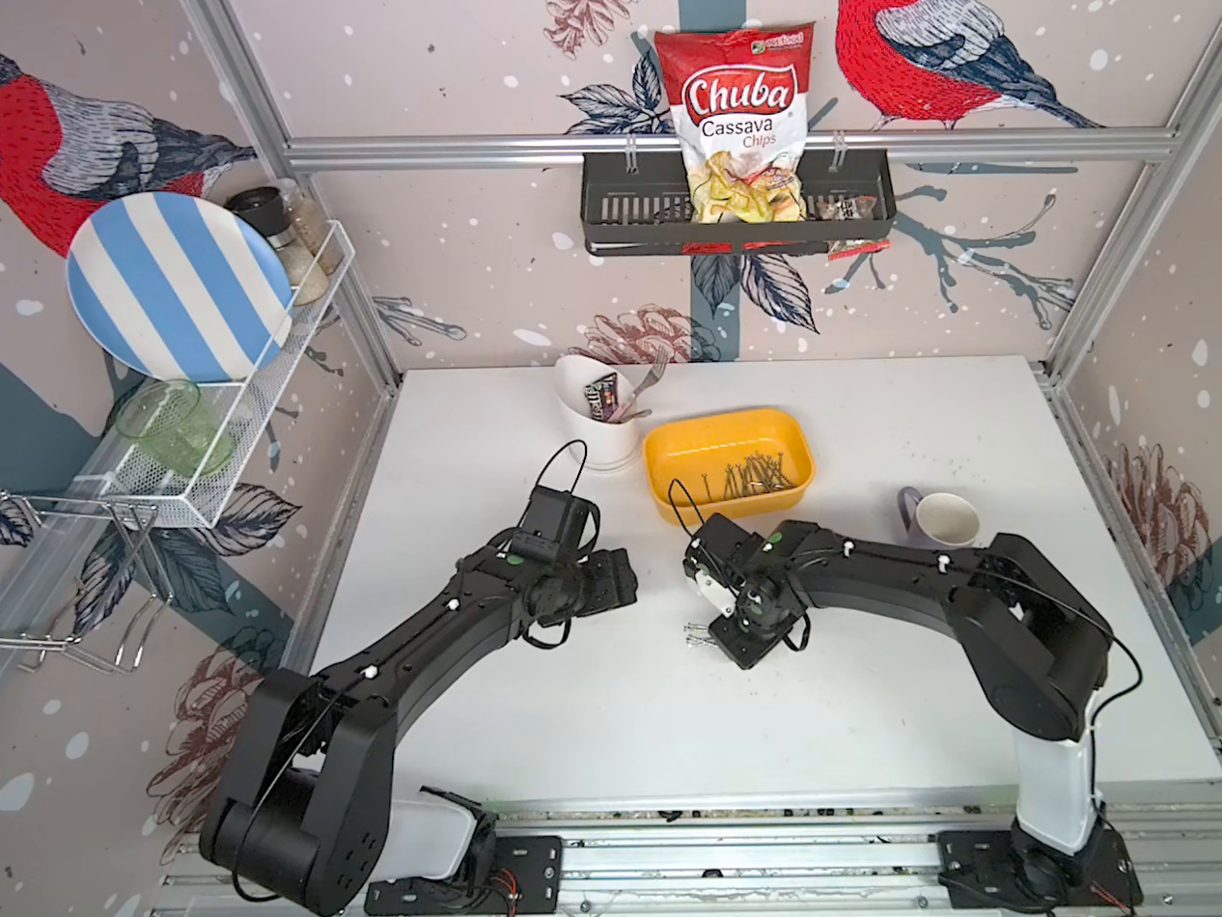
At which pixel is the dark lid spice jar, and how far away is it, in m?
(267, 208), 0.804 m
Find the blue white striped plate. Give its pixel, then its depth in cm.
(180, 289), 74.2 cm
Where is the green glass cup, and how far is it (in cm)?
(166, 418), 70.3 cm
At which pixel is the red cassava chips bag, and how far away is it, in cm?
(738, 97), 81.3 cm
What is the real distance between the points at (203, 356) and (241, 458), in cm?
12.8
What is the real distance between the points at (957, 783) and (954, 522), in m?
0.315
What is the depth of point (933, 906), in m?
0.731
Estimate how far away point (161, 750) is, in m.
0.760
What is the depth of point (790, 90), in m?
0.824
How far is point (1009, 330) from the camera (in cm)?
123.8
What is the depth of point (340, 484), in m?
1.149
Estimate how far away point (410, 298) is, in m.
1.173
